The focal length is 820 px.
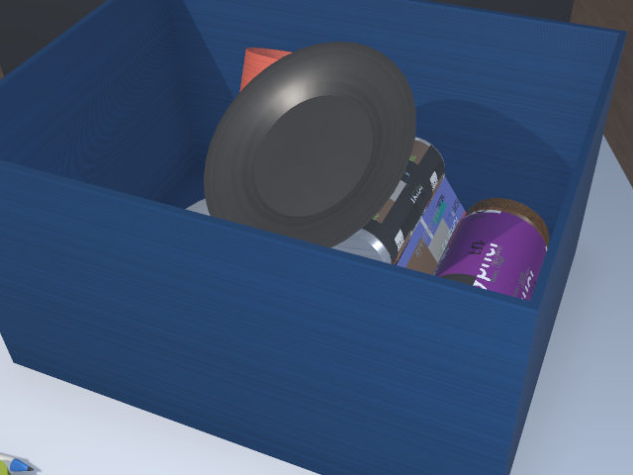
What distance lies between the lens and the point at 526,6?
0.980m

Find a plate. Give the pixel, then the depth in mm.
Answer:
[313,143], 571 mm

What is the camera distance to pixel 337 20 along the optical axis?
2.256 ft

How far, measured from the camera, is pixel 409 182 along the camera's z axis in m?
0.600

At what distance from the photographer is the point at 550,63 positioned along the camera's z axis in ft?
2.080

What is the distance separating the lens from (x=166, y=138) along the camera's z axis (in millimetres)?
800

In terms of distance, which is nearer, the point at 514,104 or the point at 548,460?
the point at 548,460

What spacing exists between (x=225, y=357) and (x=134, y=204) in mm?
126

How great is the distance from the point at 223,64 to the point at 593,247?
384 mm

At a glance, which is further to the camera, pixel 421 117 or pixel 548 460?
pixel 421 117

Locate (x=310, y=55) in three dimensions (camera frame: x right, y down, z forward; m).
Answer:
(-0.005, -0.131, 0.589)

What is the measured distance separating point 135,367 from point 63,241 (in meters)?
0.118

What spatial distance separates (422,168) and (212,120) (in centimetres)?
28.3

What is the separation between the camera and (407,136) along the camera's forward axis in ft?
1.707

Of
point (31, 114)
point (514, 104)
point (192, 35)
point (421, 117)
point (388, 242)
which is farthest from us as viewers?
point (192, 35)

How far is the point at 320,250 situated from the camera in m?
0.435

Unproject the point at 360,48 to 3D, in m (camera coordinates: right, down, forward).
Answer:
(0.031, -0.131, 0.566)

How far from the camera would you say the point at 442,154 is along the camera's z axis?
73.2cm
